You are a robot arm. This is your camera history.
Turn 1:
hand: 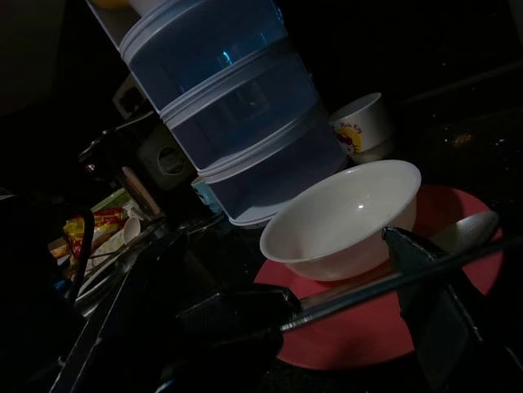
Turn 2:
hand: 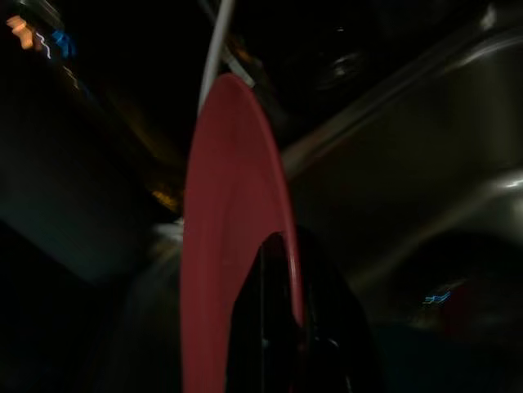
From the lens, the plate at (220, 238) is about 8.2 inches away.
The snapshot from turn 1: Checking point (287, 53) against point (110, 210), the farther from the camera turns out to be point (110, 210).
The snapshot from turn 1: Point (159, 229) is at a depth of 29.5 inches.
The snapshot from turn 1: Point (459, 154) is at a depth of 14.0 inches.
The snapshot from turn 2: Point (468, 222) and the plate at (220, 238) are 13.2 inches apart.
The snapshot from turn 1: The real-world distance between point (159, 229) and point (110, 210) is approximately 5.4 inches.
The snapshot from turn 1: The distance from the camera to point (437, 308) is 3.0 inches.
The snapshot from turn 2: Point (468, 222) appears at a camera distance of 15.7 inches.
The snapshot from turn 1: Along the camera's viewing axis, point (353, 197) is 13.6 inches out.
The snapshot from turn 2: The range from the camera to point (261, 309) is 2.8 inches.
